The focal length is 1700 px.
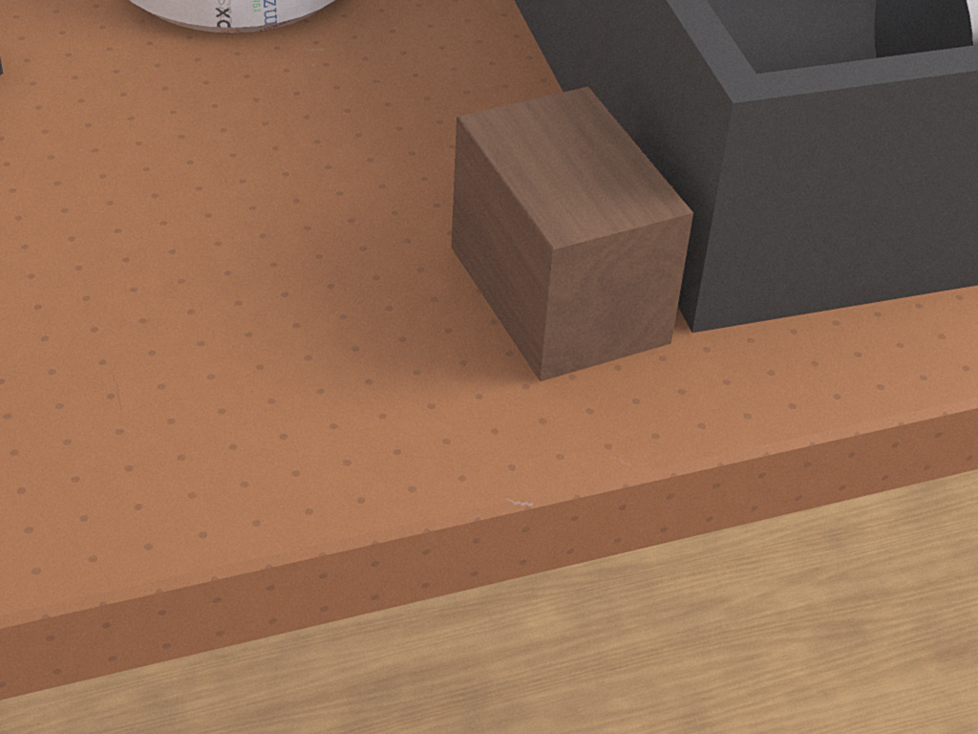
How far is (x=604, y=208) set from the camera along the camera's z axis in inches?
16.62

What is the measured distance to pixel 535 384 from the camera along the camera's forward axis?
441 millimetres

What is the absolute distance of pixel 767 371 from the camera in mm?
449

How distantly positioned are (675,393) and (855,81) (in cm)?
9.0

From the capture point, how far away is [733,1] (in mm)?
572

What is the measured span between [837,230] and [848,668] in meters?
1.146

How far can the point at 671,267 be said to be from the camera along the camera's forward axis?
434 mm

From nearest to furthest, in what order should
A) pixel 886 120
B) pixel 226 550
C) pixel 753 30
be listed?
pixel 226 550
pixel 886 120
pixel 753 30

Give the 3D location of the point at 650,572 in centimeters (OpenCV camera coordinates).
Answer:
(15.1, 19.3, 159.5)

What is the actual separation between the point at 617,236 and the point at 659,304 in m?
0.032

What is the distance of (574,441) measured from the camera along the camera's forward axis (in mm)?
428

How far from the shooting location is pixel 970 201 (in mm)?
453

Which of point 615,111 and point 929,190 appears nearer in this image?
point 929,190

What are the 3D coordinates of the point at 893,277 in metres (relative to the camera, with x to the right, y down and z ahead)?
(0.111, -0.024, 0.466)

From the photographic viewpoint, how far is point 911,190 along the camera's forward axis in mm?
444

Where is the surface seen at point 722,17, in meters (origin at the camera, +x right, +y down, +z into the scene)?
(0.077, -0.116, 0.565)

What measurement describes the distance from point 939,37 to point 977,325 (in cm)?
8.7

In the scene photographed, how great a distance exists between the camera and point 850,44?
55.7 cm

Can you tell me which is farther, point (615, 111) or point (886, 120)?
point (615, 111)

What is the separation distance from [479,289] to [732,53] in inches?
3.74

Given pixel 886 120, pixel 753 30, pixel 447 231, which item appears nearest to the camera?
pixel 886 120

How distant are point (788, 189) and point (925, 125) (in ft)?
0.124

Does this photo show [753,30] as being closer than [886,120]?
No
